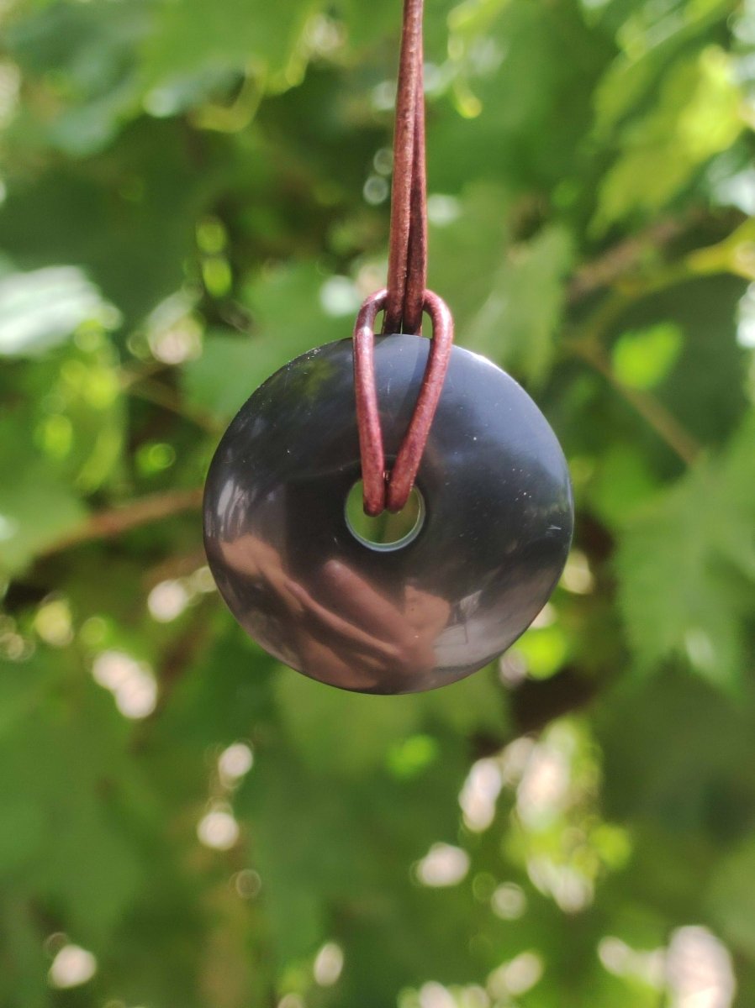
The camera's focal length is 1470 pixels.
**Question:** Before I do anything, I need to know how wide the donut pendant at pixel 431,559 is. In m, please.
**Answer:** About 0.042 m

